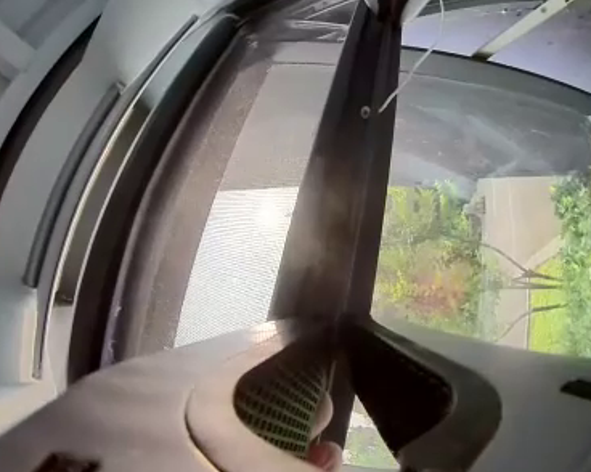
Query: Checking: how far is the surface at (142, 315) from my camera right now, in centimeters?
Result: 29 cm.
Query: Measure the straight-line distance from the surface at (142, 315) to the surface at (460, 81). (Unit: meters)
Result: 0.64 m.
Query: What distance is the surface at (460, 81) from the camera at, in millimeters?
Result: 332 mm.
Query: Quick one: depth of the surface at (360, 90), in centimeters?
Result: 13 cm.
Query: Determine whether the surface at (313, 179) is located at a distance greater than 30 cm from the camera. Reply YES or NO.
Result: NO.
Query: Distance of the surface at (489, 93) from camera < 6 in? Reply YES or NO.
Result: NO.
